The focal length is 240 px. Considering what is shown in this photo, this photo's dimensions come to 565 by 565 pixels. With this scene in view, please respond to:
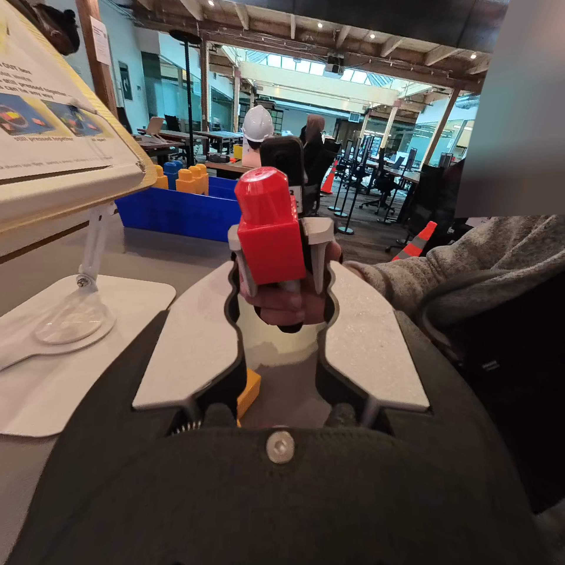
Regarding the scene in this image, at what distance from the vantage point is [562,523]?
0.163 m

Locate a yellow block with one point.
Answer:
(249,391)

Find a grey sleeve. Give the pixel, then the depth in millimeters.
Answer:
(428, 269), 366 millimeters

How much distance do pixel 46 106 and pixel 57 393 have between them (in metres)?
0.272

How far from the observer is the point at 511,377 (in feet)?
0.773

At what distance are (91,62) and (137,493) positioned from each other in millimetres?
5001

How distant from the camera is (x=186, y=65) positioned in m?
3.194

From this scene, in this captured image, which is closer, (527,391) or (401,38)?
(527,391)

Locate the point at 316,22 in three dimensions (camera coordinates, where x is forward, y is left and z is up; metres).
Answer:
(4.979, -0.708, 5.467)

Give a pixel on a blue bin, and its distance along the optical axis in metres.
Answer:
[177, 211], 0.511 metres

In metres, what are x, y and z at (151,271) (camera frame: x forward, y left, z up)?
(0.410, 0.226, 0.019)

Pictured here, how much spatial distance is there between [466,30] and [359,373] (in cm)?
501.1

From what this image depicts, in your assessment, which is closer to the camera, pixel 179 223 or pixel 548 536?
pixel 548 536

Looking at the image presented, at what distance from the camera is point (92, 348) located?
263 millimetres

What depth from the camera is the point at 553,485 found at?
0.181 m

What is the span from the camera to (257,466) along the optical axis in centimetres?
4.6

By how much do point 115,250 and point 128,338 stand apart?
0.250 meters

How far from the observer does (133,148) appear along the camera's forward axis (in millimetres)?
312

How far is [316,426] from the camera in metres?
0.231
